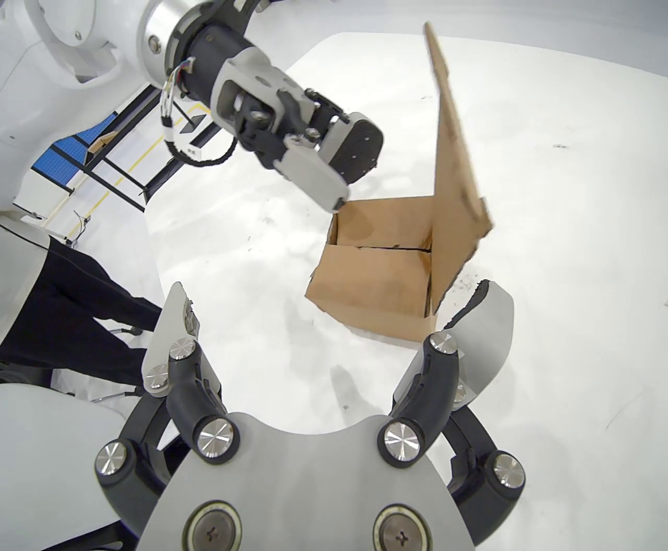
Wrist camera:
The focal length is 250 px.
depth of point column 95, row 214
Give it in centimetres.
Looks like 261.1 cm.
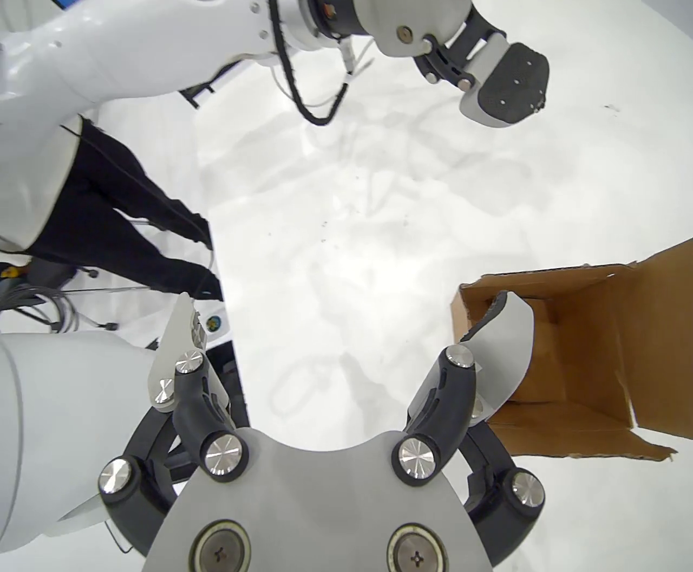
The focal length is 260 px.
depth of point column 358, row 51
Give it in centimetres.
Looks like 34.9 cm.
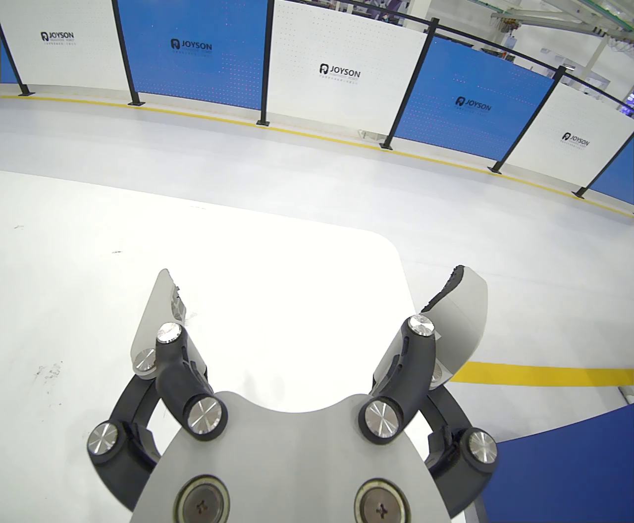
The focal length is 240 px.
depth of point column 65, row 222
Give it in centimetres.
Looks like 35.7 cm.
